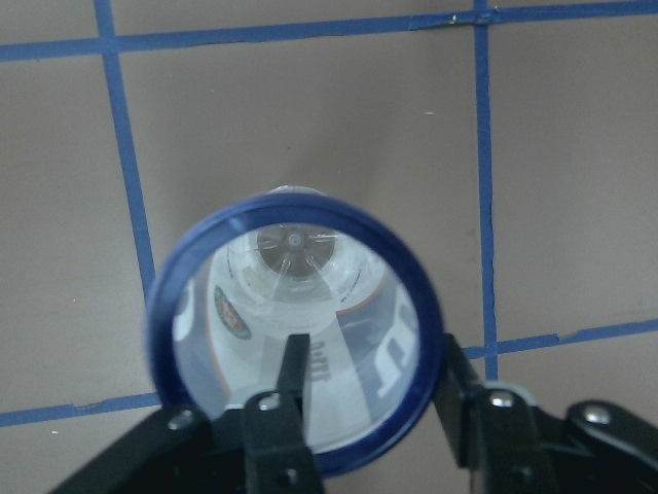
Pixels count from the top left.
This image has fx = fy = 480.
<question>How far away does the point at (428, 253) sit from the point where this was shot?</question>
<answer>13.7 in</answer>
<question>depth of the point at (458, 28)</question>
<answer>12.8 in</answer>
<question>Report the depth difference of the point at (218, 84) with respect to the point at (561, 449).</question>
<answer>8.3 in</answer>
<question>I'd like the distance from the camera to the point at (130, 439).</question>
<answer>3.9 in</answer>
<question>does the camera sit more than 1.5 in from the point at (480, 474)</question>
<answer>yes</answer>
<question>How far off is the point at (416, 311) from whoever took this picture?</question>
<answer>5.3 in</answer>
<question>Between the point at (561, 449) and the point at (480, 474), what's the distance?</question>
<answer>1.1 in</answer>
